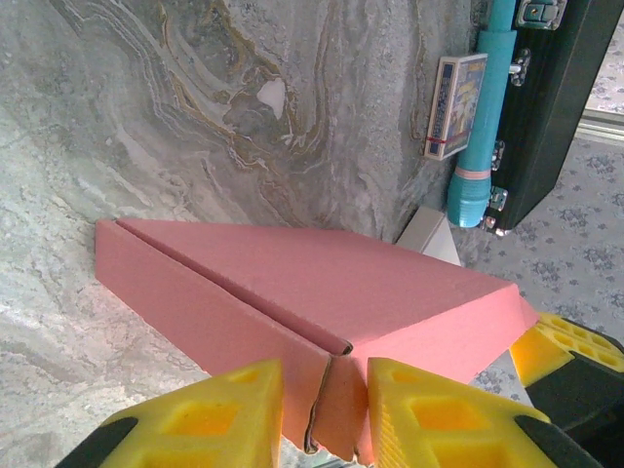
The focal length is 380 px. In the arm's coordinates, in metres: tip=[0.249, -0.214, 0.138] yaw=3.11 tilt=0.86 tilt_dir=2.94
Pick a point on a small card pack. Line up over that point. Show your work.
Small card pack: pixel (457, 106)
Where the gripper would land: (306, 367)
Error right in the image ≈ 0.296 m
Error up in the image ≈ -0.010 m, after correcting for the viewing angle (in raw pixels, the point is above the landing spot)
Image right, in the arm's axes = (cos(yaw), sin(yaw)) = (cos(3.11), sin(3.11)) = (-1.000, 0.032)
Image up, in the arm's axes = (-sin(yaw), cos(yaw)) = (-0.032, -1.000)
Move = error right × image right + error up × image up = 0.296 × (-1.000, 0.032) + (-0.010) × (-0.032, -1.000) = (-0.296, 0.019) m
Goal = tip + move = (0.249, -0.214) + (-0.296, 0.019) = (-0.047, -0.195) m
Distance to move = √((-0.296)² + 0.019²) = 0.297 m
Lined up before moving (within 0.02 m)? 0.297 ≥ 0.02, so no
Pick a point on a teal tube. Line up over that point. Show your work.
Teal tube: pixel (483, 108)
Where the gripper would land: (306, 367)
Error right in the image ≈ 0.347 m
Error up in the image ≈ -0.021 m, after correcting for the viewing angle (in raw pixels, the point is above the landing spot)
Image right, in the arm's axes = (cos(yaw), sin(yaw)) = (cos(3.11), sin(3.11)) = (-1.000, 0.032)
Image up, in the arm's axes = (-sin(yaw), cos(yaw)) = (-0.032, -1.000)
Move = error right × image right + error up × image up = 0.347 × (-1.000, 0.032) + (-0.021) × (-0.032, -1.000) = (-0.346, 0.032) m
Goal = tip + move = (0.249, -0.214) + (-0.346, 0.032) = (-0.097, -0.182) m
Distance to move = √((-0.346)² + 0.032²) = 0.347 m
Lined up before moving (within 0.02 m)? 0.347 ≥ 0.02, so no
